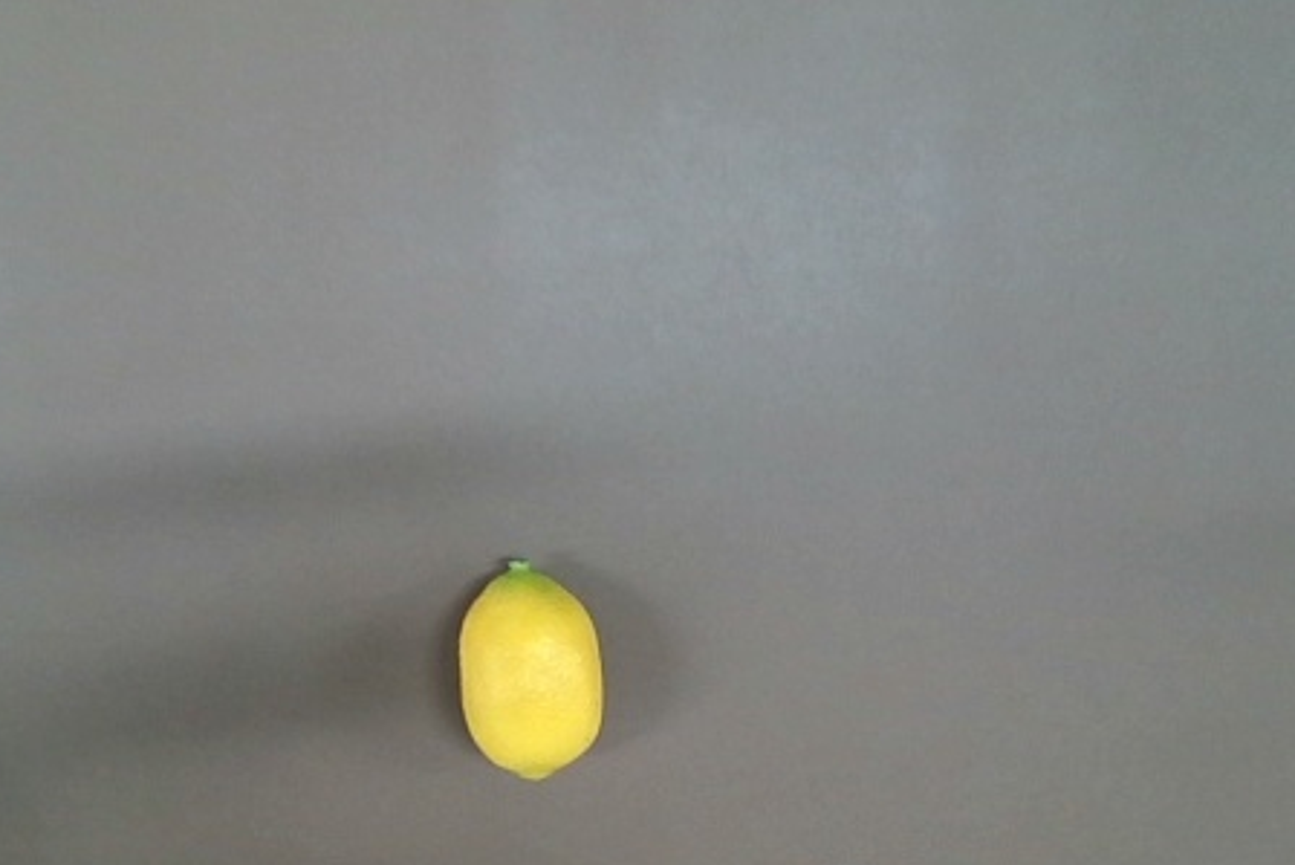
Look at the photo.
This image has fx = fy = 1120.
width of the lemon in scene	59 millimeters
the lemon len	91 millimeters
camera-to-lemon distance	464 millimeters
